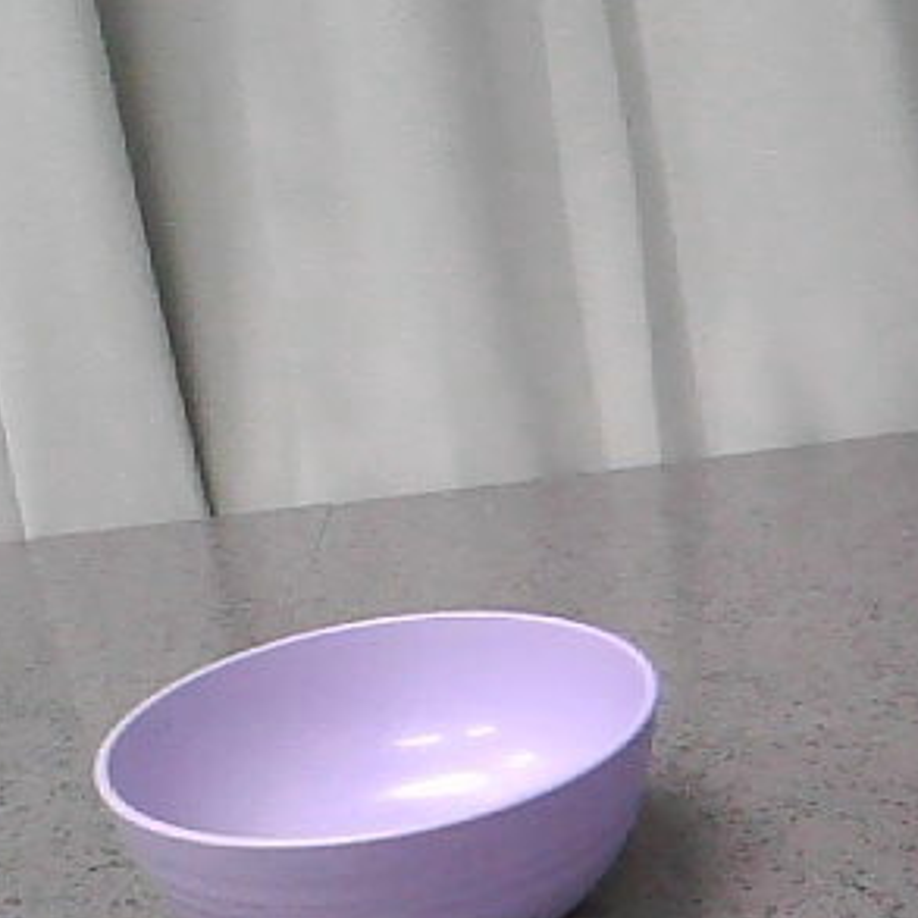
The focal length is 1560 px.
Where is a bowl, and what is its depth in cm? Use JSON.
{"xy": [346, 794], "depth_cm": 42.2}
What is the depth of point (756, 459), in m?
0.798
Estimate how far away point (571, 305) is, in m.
0.792
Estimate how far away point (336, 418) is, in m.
0.808
